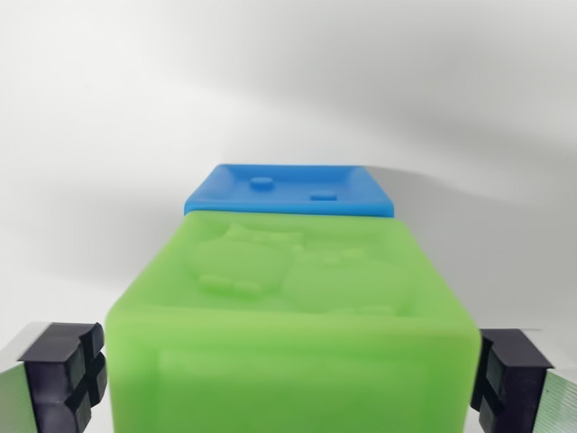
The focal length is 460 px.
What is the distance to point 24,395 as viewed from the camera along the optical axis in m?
0.09

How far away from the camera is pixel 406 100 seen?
158 mm

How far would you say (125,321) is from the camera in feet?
0.21

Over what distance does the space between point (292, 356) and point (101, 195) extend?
12.7cm

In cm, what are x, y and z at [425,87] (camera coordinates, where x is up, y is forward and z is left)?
(4.4, 15.6, -4.4)

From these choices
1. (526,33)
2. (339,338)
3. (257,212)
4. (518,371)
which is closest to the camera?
(339,338)

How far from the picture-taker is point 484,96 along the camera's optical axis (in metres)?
0.16

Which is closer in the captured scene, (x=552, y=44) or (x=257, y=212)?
(x=257, y=212)

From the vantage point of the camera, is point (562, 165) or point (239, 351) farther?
point (562, 165)

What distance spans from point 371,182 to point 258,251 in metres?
0.07

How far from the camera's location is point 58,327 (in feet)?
0.33

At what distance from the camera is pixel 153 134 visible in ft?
0.53

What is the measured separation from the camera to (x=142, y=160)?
164mm

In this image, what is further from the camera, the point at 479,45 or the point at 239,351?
the point at 479,45

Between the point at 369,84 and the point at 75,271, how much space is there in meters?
0.13

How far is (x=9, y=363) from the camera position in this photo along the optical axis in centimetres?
8.6

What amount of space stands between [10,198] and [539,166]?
192mm

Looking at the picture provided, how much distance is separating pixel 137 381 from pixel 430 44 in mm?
136

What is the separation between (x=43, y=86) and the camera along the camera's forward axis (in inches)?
6.17

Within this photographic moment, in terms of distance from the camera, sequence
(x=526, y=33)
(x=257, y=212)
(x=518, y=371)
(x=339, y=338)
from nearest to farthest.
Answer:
(x=339, y=338)
(x=518, y=371)
(x=257, y=212)
(x=526, y=33)

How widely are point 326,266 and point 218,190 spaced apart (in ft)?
0.19

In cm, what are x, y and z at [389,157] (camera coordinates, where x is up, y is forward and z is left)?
(2.2, 16.3, -3.4)

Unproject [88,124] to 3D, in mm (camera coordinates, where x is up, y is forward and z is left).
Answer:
(32, 161, 72)
